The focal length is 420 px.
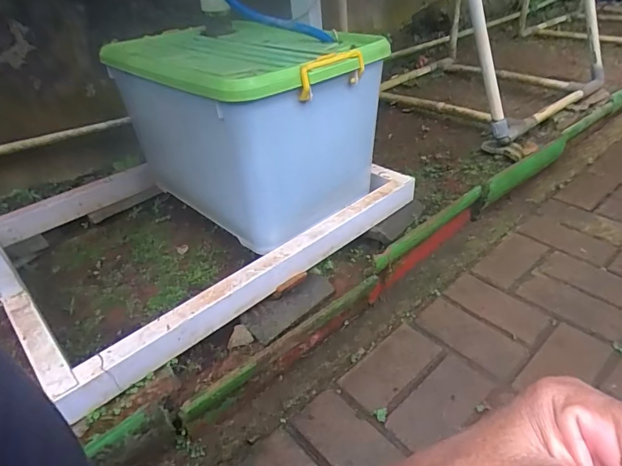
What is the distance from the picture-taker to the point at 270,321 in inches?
29.74

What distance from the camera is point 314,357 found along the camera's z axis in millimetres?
802

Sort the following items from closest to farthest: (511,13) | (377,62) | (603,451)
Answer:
(603,451) → (377,62) → (511,13)

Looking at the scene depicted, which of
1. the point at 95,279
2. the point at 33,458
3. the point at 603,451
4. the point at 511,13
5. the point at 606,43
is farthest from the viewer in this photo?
the point at 511,13

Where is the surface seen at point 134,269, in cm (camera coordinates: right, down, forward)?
(-37.8, 7.8, 89.5)

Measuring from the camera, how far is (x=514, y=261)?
3.160 feet

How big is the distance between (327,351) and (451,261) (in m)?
0.381

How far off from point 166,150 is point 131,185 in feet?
0.416

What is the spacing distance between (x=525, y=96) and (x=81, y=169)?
1.509 meters

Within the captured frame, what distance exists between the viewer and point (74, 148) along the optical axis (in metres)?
1.097

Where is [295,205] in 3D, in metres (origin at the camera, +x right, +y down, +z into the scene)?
(-0.032, -0.056, 0.855)

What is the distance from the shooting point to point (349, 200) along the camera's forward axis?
2.858ft

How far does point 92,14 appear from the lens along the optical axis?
990 millimetres

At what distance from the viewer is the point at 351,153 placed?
2.681 feet

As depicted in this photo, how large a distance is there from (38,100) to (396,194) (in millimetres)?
891

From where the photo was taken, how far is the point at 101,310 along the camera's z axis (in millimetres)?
809

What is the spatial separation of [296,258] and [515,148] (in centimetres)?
78.6

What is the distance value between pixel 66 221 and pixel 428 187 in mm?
908

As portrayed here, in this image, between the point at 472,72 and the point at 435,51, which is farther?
the point at 435,51

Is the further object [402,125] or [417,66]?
[417,66]

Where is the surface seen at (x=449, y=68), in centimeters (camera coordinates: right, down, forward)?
(59.1, -70.3, 178.1)

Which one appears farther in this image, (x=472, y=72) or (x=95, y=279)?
(x=472, y=72)

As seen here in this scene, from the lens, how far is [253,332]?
73.7cm
